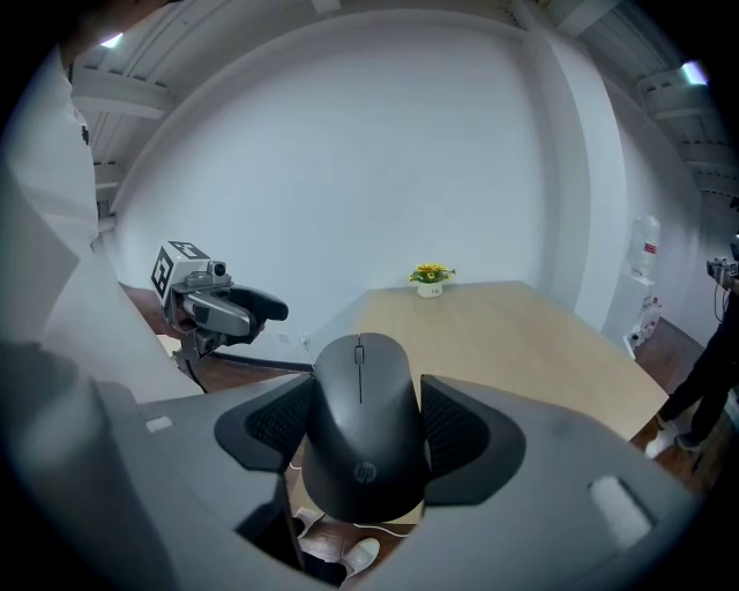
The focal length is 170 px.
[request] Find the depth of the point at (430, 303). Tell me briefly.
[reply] Around 0.832m.
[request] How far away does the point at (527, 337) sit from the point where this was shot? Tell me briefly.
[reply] Depth: 0.474m.
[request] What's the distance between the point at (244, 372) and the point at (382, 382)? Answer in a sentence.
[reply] It comes to 2.074m.
